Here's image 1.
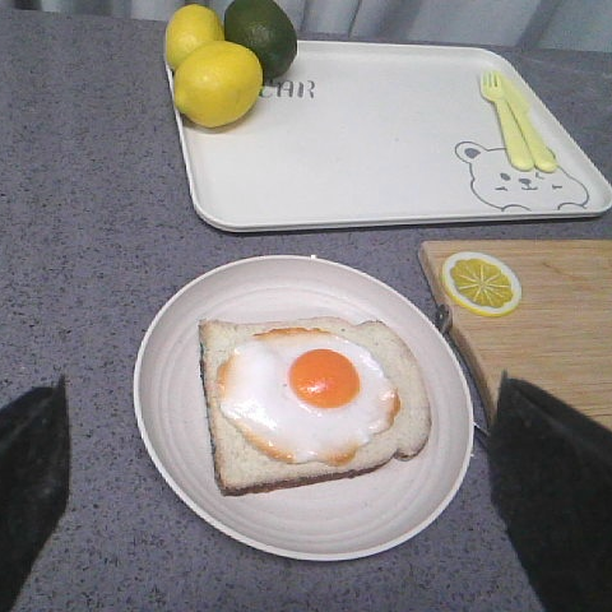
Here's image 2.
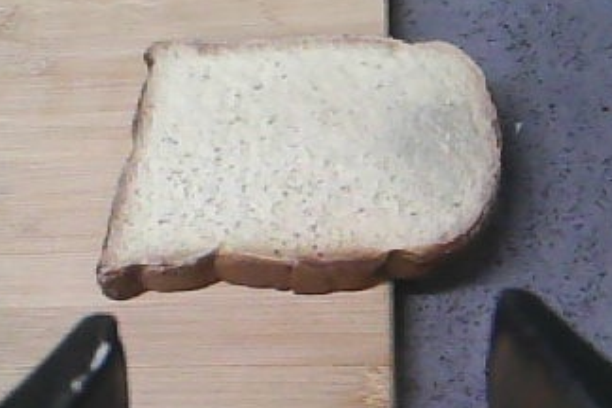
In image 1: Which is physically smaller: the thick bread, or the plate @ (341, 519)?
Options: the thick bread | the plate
the thick bread

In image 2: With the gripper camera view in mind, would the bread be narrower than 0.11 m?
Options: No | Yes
No

